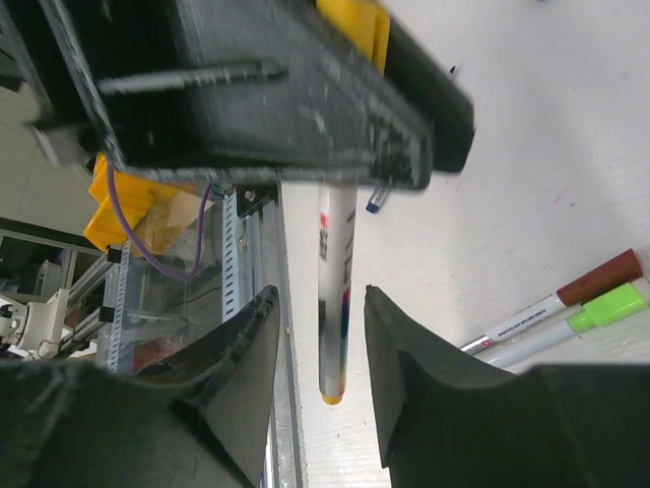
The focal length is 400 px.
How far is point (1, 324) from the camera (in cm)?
88.3
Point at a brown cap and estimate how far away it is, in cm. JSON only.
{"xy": [622, 269], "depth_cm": 19.9}
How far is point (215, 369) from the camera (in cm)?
7.2
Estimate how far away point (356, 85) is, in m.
0.07
